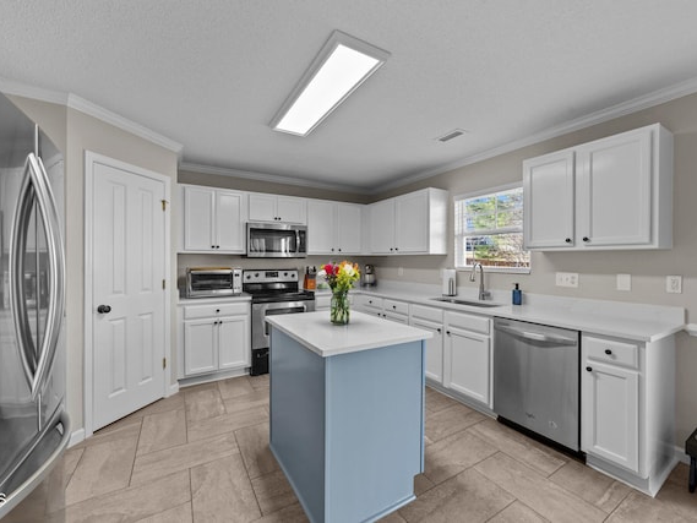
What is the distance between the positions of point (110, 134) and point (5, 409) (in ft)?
8.51

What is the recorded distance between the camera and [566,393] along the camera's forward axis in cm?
224

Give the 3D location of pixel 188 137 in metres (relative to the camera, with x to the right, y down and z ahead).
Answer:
(-1.57, -1.21, 3.27)

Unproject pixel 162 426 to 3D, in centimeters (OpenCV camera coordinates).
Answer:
(-153, 136, 276)

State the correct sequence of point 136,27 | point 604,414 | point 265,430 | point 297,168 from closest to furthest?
point 136,27 < point 604,414 < point 265,430 < point 297,168

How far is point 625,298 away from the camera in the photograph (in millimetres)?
2440

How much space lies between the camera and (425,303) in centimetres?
344

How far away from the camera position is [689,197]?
2.15m

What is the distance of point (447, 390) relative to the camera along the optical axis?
3.28m

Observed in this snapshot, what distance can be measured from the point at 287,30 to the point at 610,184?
2328 mm

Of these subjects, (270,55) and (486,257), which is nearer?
(270,55)

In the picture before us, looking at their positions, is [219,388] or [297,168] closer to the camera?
[219,388]

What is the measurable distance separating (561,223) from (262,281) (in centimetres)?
356

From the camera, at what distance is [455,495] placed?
75.2 inches

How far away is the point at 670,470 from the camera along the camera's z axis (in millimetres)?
2087

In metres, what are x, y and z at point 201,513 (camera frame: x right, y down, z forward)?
(-0.80, 1.37, 1.81)

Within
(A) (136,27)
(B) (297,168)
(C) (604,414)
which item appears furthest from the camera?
(B) (297,168)

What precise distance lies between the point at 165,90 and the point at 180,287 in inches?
96.9

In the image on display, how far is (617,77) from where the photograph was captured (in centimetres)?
209

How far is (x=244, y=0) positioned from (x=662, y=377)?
3198 millimetres

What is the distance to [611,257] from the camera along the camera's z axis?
2.52 m

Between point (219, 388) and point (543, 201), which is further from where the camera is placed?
point (219, 388)

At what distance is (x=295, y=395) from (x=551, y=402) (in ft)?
5.99
